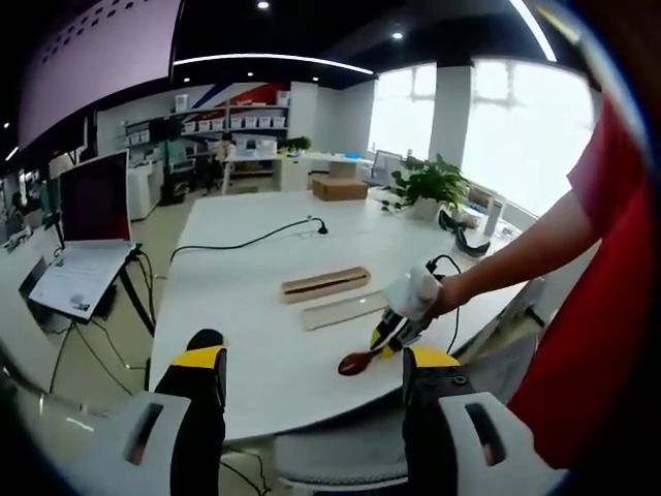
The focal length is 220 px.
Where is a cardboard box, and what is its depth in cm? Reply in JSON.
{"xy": [328, 190], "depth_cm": 115.8}
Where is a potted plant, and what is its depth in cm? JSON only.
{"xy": [432, 185], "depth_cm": 101.6}
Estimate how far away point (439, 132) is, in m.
2.552
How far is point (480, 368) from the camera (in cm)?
34.2
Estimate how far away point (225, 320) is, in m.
0.414
